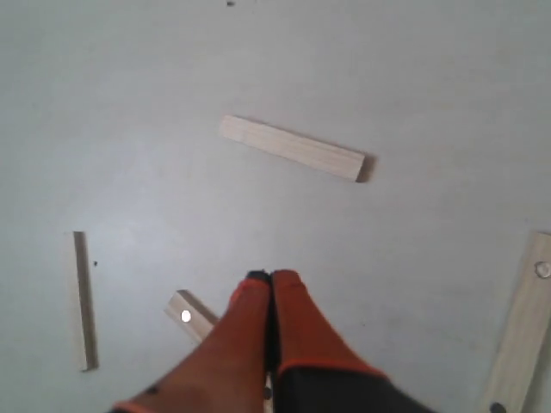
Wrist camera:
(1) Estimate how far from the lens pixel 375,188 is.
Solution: 26.6 centimetres
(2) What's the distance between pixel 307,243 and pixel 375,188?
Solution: 5.6 centimetres
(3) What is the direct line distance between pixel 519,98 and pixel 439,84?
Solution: 4.4 centimetres
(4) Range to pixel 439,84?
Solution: 26.0 centimetres
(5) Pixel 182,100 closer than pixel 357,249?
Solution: No
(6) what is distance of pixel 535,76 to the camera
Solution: 23.9 centimetres
